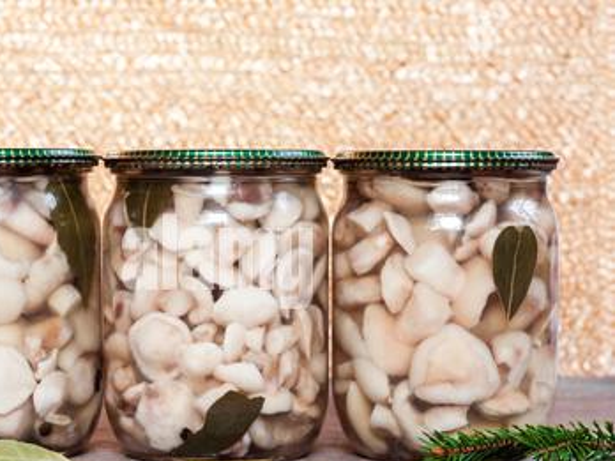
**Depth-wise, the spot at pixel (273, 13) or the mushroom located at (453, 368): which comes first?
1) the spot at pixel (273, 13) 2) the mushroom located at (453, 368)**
2

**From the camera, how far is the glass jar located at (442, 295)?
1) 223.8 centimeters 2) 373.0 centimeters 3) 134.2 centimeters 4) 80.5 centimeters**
4

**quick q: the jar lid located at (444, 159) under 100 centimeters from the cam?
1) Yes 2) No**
1

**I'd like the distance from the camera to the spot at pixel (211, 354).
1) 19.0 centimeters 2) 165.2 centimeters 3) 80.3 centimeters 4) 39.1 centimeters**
3

